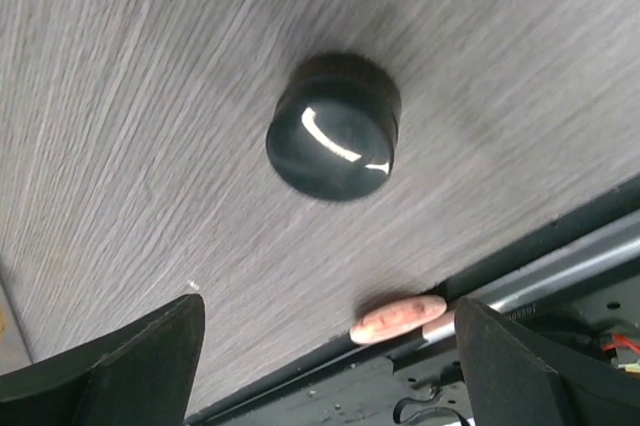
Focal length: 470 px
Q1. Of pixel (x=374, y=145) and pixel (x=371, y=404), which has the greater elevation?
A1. pixel (x=374, y=145)

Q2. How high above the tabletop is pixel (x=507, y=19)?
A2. 0 millimeters

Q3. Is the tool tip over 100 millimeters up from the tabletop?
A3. no

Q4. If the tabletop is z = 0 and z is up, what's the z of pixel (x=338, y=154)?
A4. 33 millimeters

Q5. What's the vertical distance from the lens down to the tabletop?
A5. 161 millimeters

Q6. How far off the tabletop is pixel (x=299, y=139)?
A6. 33 millimeters

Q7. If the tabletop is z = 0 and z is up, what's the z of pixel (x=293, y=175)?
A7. 32 millimeters

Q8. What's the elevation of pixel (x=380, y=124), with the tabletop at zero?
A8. 30 millimeters

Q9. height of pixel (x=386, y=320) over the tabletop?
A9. 15 millimeters

